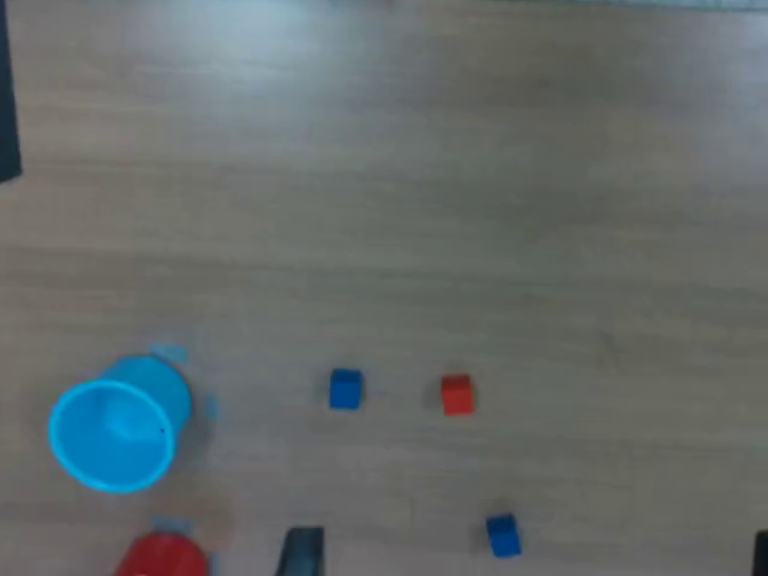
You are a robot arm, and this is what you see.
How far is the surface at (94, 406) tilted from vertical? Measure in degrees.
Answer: 12
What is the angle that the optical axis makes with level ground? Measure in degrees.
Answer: 72
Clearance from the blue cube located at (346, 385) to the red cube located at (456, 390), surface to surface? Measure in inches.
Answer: 2.6
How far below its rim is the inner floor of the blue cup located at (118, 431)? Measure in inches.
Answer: 2.8
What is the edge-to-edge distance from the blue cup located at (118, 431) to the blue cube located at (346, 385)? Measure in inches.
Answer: 4.6
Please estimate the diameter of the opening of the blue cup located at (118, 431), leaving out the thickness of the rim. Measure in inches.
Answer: 3.5
